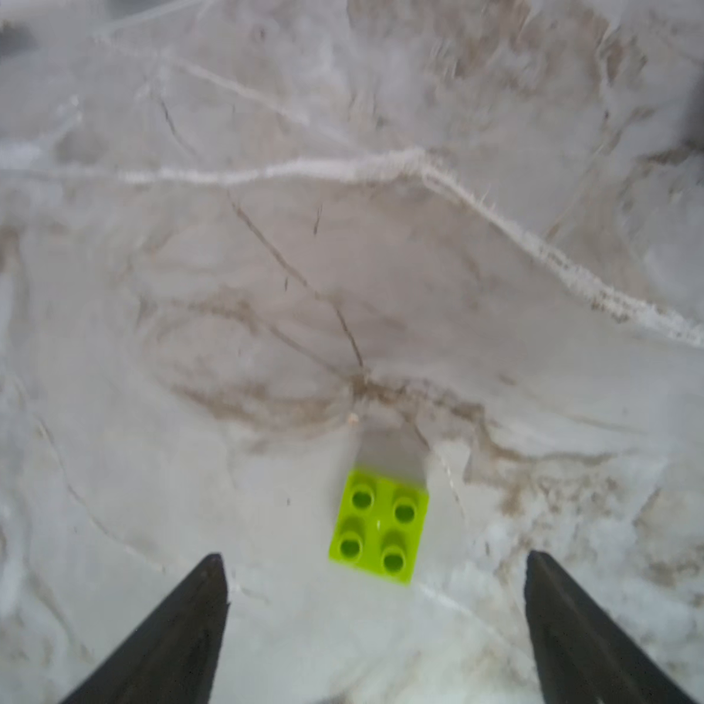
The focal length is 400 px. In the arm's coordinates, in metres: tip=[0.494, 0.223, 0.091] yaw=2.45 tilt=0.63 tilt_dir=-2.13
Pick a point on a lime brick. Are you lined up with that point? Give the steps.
Lime brick: pixel (379, 525)
Going straight down, the gripper lands at: (393, 522)
Offset right in the image ≈ -0.005 m
Offset up in the image ≈ -0.002 m
Image right, in the arm's axes = (cos(yaw), sin(yaw)) = (cos(2.45), sin(2.45)) = (-0.770, 0.638)
Image up, in the arm's axes = (-sin(yaw), cos(yaw)) = (-0.638, -0.770)
Move = offset right × image right + offset up × image up = -0.005 × (-0.770, 0.638) + (-0.002) × (-0.638, -0.770) = (0.005, -0.002) m
Goal = tip + move = (0.494, 0.223) + (0.005, -0.002) = (0.499, 0.221) m
Length of the move = √(0.005² + (-0.002)²) = 0.005 m
Lined up (within 0.02 m)? 0.005 < 0.02, so yes
